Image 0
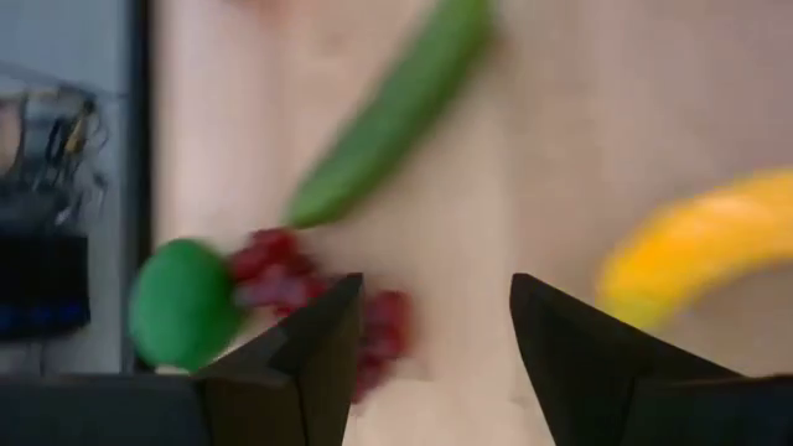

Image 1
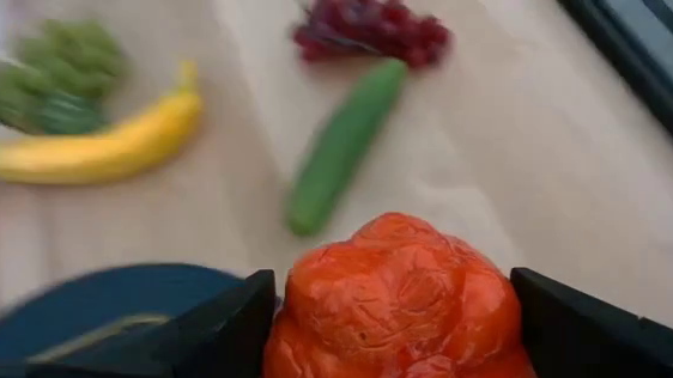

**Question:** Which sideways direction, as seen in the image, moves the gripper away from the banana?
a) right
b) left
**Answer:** a) right

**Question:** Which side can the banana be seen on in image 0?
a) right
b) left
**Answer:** a) right

